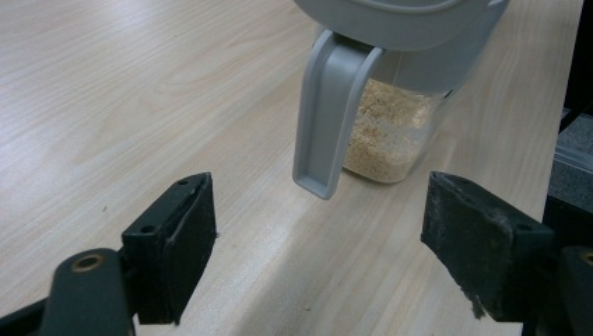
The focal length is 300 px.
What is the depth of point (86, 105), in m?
0.214
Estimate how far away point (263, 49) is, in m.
0.270
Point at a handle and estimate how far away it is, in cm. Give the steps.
Position in the image: (344, 59)
Endpoints: (301, 105), (353, 123)
Apparent span = √((353 - 301)² + (123 - 105)²) = 55 px
Real span ≈ 2.1 cm
Distance = focal length · real span / apparent span = 300 · 2.1 / 55 = 11.5 cm
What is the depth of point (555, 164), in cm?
101.6
